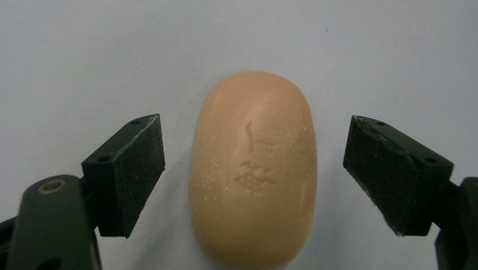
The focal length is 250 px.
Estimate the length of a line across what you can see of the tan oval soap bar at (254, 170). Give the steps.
True size: about 5.6 cm
Edges: (192, 170), (316, 170)
Size in pixels = 316 - 192 = 124 px
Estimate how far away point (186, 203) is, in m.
0.124
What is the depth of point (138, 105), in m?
0.136
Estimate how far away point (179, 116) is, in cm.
13.6
